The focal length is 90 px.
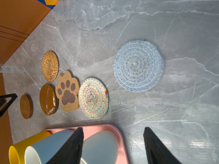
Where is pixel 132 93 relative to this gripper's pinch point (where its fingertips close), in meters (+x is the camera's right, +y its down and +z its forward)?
(0.049, -0.024, 0.112)

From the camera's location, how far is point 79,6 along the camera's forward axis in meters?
0.27

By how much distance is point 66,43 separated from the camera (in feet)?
1.02

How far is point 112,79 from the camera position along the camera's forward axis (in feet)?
0.76

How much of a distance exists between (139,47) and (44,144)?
303 millimetres

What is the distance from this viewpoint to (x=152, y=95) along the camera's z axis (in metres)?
0.19

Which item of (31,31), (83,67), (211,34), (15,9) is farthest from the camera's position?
(31,31)

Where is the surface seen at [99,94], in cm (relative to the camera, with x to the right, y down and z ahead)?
(-2.6, 3.0, 24.7)

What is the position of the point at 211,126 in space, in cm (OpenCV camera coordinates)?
(16.7, 6.9, 14.3)

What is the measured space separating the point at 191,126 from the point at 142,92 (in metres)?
0.10

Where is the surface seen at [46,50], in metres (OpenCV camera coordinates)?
(-0.245, -0.117, 0.372)

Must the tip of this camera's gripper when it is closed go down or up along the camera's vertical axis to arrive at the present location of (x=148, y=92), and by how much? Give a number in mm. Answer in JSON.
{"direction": "up", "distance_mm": 27}

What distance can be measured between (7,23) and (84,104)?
457 mm

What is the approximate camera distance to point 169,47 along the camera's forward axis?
6.52 inches

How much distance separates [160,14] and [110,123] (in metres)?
0.25

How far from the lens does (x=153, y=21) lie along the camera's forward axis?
176 millimetres

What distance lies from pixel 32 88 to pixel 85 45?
349 mm

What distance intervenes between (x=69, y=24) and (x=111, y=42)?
173 mm

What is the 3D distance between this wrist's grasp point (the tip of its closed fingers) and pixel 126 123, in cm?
13.5

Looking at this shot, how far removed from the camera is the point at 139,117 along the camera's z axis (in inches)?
7.97

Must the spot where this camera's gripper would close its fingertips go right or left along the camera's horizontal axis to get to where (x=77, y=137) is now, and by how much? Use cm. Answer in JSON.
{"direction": "left", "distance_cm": 3.2}

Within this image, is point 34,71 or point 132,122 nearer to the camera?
point 132,122

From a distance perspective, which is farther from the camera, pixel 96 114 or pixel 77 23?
pixel 77 23

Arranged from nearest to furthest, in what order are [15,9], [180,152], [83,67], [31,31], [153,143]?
[153,143] → [180,152] → [83,67] → [15,9] → [31,31]

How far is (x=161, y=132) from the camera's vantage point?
181 millimetres

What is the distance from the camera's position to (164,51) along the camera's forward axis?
17.0cm
